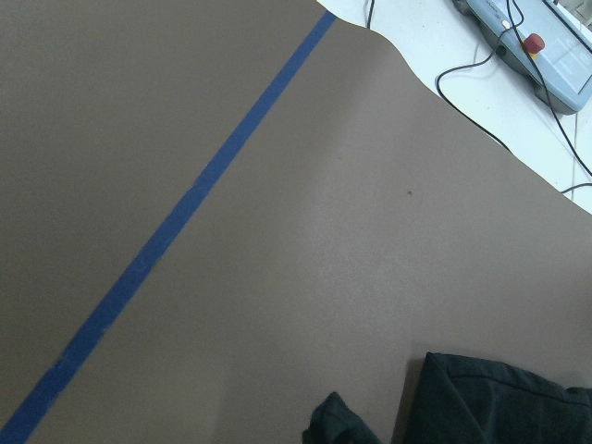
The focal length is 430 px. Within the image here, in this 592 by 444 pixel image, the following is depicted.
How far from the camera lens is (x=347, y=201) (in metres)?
0.283

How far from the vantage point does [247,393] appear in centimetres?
20.9

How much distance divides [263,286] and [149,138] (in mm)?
104

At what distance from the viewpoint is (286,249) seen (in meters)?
0.249

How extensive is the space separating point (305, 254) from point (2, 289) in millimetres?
149

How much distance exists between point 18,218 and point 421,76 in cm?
50.3

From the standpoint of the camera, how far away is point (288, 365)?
0.223 meters

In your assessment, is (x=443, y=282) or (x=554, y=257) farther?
(x=554, y=257)

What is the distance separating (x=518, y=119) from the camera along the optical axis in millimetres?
616

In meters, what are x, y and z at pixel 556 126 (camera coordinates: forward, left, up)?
(0.655, -0.397, 0.150)

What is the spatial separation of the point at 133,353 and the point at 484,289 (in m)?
0.236

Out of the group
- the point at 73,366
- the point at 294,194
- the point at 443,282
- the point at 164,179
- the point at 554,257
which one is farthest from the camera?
the point at 554,257

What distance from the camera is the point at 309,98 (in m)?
0.304

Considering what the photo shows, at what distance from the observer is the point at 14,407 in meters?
0.168

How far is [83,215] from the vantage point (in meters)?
0.208

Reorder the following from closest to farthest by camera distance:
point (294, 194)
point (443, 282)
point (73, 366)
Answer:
1. point (73, 366)
2. point (294, 194)
3. point (443, 282)

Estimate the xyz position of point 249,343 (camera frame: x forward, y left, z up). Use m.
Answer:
(0.218, 0.024, -0.061)

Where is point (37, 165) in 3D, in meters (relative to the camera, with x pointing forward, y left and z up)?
(0.208, 0.126, 0.029)

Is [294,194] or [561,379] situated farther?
[561,379]

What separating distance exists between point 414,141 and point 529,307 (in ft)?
0.495

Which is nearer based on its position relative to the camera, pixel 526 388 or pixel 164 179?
pixel 164 179

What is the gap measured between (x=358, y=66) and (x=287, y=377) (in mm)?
241

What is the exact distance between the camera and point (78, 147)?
220 mm
